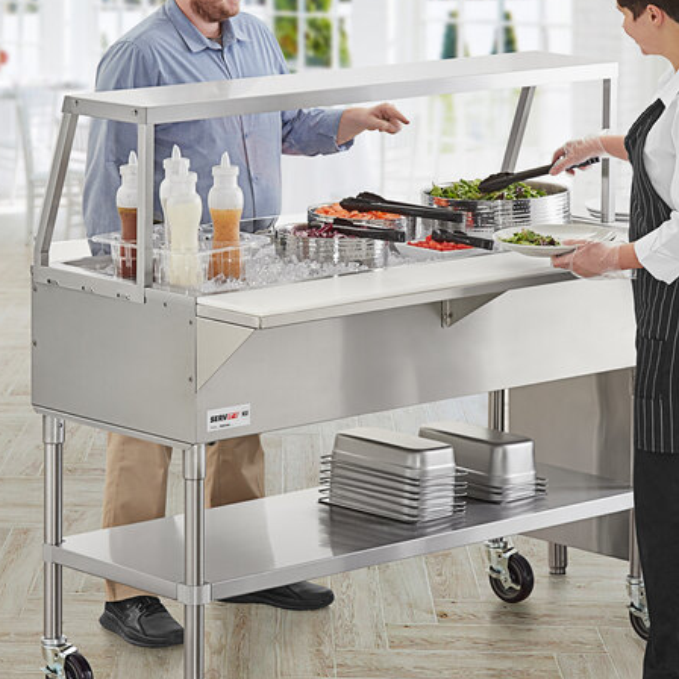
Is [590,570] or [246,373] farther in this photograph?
[590,570]

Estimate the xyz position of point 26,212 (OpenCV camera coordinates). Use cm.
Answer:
(-201, -81, 1688)

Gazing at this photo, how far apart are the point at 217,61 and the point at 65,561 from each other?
1.34 meters

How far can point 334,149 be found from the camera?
642cm

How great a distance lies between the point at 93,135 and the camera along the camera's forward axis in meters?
6.01

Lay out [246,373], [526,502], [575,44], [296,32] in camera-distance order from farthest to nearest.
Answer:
[296,32], [575,44], [526,502], [246,373]

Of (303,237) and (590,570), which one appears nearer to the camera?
(303,237)

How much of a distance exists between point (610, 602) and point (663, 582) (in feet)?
4.21

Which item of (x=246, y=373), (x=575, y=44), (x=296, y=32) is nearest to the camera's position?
(x=246, y=373)

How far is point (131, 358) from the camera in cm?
496

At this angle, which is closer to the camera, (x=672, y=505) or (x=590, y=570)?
(x=672, y=505)

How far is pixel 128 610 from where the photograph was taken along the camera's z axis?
609 centimetres

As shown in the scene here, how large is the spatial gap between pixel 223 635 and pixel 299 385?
4.34 feet

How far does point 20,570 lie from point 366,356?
1.99 m

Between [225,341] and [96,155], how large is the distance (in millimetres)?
1238

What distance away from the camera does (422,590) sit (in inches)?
261

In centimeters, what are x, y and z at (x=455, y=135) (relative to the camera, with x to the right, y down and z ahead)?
(74, -130, 1674)

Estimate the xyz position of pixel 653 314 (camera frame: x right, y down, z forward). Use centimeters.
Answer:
(61, -5, 505)

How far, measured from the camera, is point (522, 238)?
534 cm

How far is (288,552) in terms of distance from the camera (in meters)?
5.33

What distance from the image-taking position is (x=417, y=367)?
17.2 ft

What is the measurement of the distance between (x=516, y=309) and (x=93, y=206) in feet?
3.32

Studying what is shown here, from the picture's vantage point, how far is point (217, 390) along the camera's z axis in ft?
15.6
